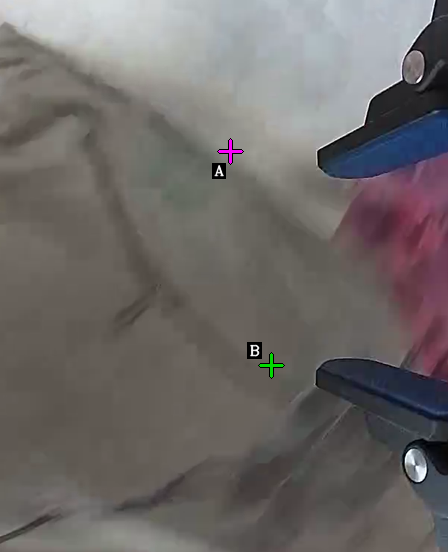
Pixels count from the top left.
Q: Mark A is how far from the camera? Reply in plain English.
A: From where the picture was taken, mark A is about 236 millimeters away.
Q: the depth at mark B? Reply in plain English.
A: From where the picture was taken, mark B is about 247 millimeters away.
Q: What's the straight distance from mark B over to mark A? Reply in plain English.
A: Mark B and mark A sit about 117 millimeters from each other.
